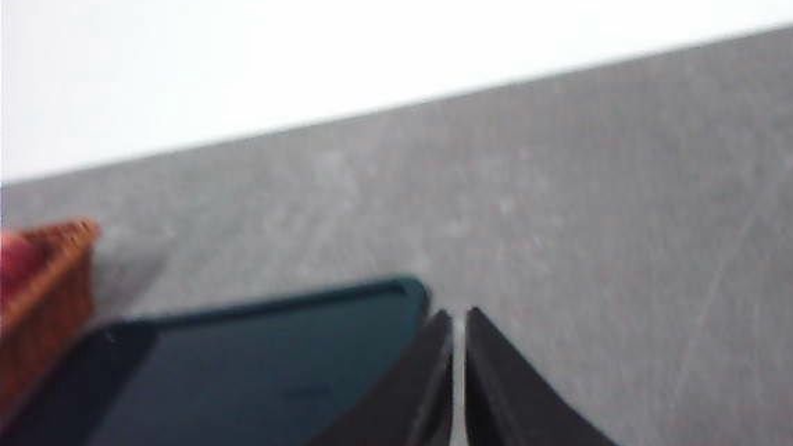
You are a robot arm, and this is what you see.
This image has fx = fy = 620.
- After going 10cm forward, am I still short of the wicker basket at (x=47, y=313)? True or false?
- True
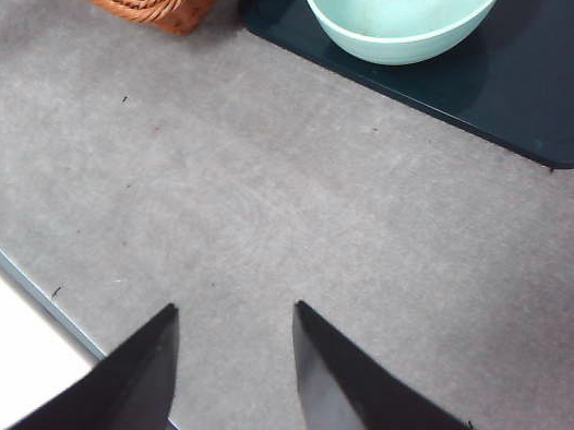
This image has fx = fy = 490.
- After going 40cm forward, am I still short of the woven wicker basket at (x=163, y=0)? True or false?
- False
